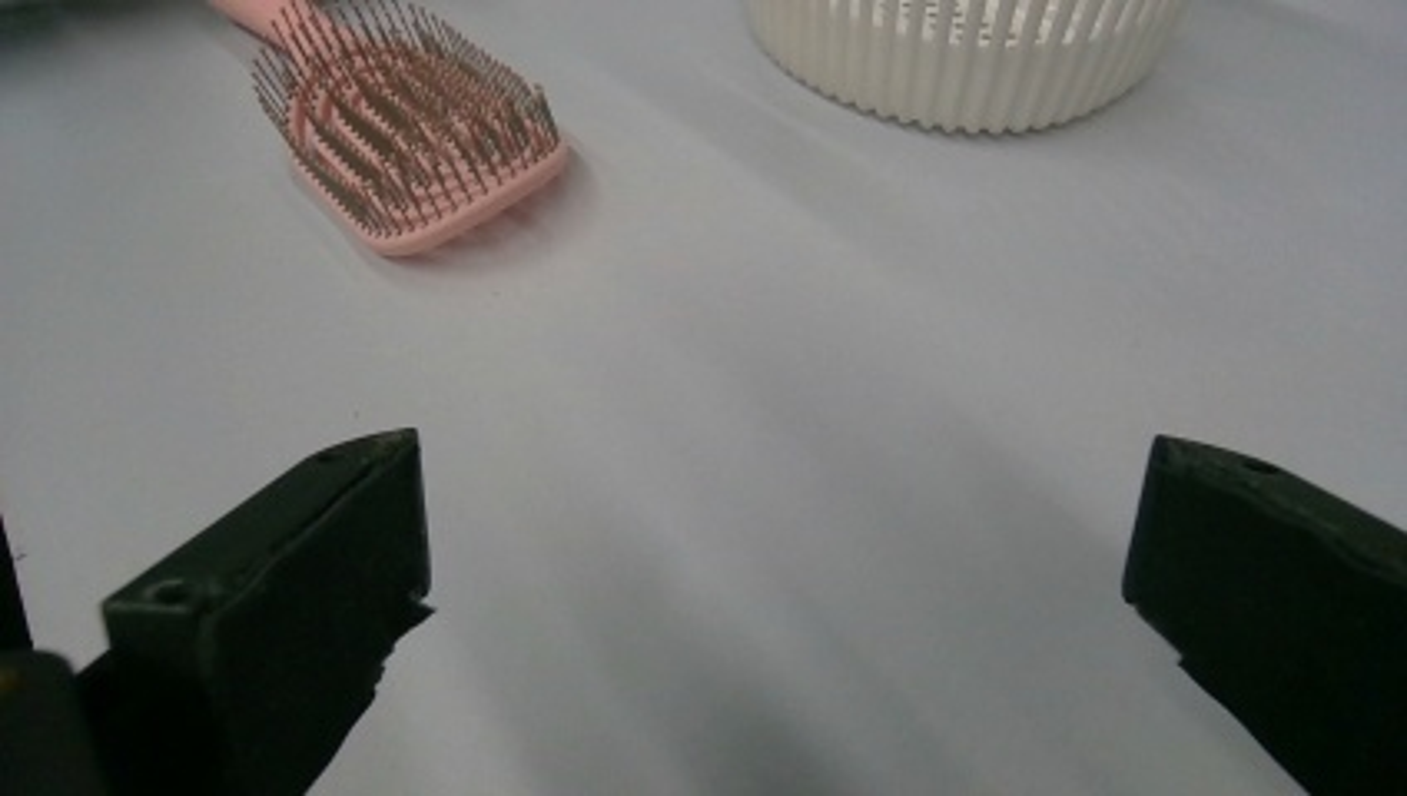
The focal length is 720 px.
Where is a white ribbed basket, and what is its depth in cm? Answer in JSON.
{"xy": [1017, 74], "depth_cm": 21.1}
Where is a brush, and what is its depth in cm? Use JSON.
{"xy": [416, 127], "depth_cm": 24.0}
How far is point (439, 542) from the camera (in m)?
0.166
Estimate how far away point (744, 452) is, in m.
0.173
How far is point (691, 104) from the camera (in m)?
0.256
